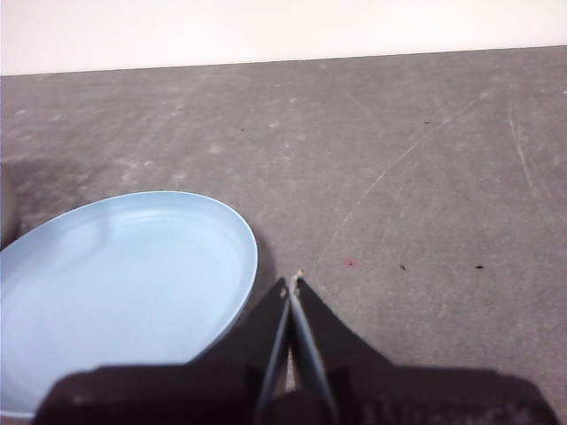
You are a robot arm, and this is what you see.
Query: Is the blue plate at pixel 136,278 located at the right of the gripper, in this picture?
Result: no
Query: From the tips of the fingers, how far forward along the approach axis is the blue plate at pixel 136,278? Round it.
Result: ~6 in
